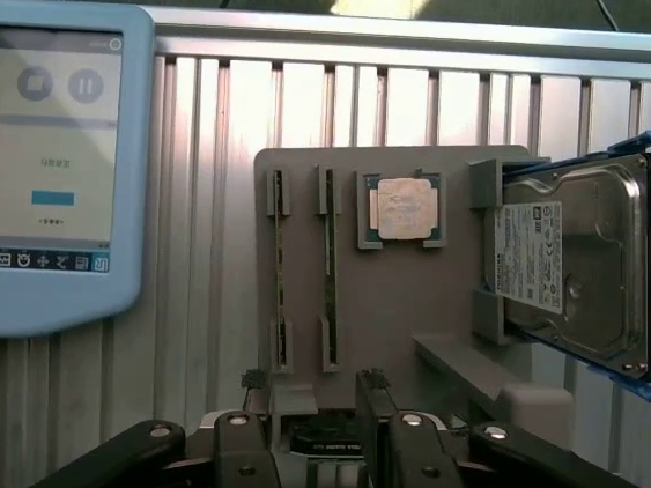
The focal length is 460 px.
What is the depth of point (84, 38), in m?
0.305
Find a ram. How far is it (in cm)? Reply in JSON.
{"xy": [330, 267], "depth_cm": 32.5}
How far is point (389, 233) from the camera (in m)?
0.324
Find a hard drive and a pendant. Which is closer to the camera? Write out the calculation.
Hard drive: pixel (574, 267), depth ~ 23.4 cm
Pendant: pixel (19, 157), depth ~ 30.1 cm
Compare the depths: 23.4 < 30.1
Closer to the camera: hard drive
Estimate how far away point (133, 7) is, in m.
0.306
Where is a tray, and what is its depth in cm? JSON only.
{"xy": [377, 319], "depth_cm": 33.7}
